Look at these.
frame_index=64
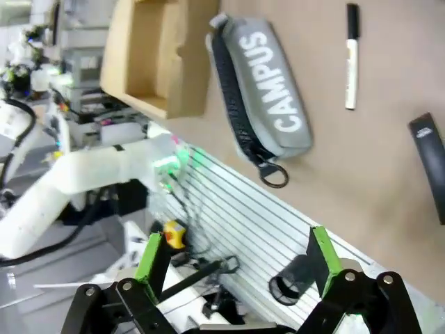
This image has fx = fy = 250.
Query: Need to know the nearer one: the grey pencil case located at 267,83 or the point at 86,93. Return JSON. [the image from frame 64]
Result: {"result": "grey pencil case located at 267,83"}
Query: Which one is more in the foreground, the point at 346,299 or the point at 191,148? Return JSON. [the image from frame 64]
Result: {"result": "point at 346,299"}
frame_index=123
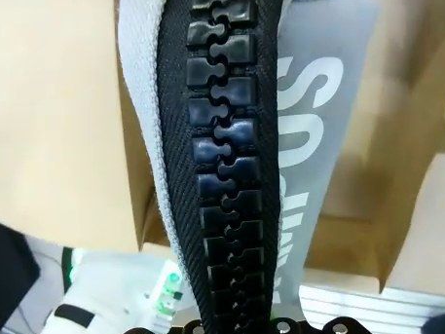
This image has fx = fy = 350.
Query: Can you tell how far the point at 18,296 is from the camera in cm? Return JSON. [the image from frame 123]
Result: {"result_cm": 179.4}
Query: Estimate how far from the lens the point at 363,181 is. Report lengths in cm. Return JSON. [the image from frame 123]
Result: {"result_cm": 27.8}
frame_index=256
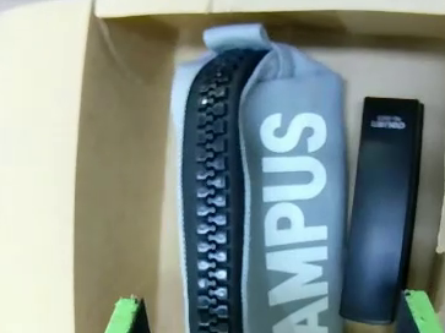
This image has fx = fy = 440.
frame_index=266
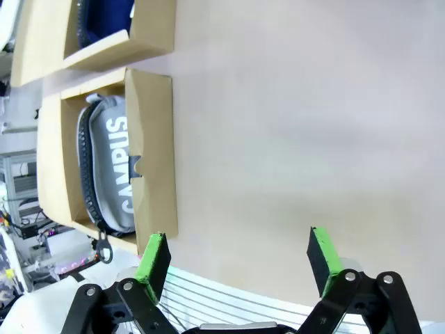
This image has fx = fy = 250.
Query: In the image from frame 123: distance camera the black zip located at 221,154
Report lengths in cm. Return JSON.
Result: {"result_cm": 6.6}
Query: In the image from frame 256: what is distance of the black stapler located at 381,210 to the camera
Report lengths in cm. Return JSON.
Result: {"result_cm": 20.8}
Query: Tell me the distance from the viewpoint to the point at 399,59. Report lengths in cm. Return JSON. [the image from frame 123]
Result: {"result_cm": 22.5}
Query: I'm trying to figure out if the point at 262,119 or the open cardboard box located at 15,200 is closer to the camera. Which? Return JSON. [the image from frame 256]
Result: {"result": "point at 262,119"}
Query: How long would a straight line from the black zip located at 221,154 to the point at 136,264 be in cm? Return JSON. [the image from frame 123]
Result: {"result_cm": 47.4}
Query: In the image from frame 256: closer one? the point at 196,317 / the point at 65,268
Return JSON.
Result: {"result": "point at 196,317"}
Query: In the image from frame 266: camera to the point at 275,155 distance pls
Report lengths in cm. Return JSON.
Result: {"result_cm": 28.4}
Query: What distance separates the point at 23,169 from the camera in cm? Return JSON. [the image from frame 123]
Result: {"result_cm": 23.8}
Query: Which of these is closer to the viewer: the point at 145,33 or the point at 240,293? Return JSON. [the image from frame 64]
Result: {"result": "point at 145,33"}
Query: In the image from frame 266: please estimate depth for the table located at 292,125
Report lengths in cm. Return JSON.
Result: {"result_cm": 26.9}
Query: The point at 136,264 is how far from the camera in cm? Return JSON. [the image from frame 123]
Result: {"result_cm": 49.9}
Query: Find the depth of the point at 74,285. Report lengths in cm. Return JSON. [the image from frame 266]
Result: {"result_cm": 48.6}
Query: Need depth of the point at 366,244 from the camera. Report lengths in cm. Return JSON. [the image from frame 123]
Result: {"result_cm": 26.5}
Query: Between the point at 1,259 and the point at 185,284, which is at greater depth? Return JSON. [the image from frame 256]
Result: {"result": "point at 1,259"}
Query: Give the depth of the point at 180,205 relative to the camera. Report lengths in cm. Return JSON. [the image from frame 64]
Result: {"result_cm": 86.3}
